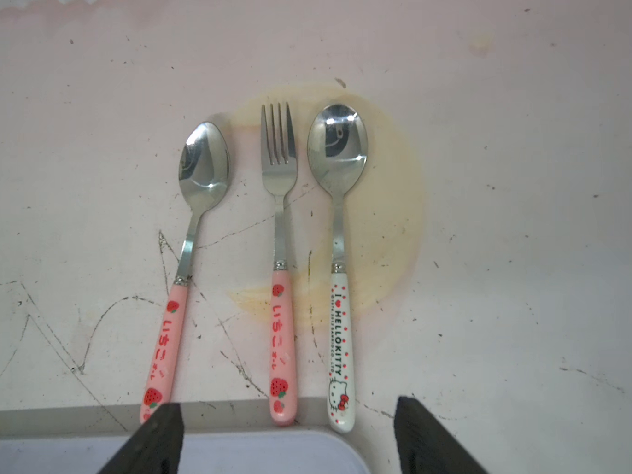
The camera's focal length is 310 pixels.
larger camera distance pixel [351, 361] or pixel [604, 19]: pixel [604, 19]
larger camera distance pixel [325, 455] or pixel [564, 102]: pixel [564, 102]
measured depth of pixel [111, 444] (mm): 178
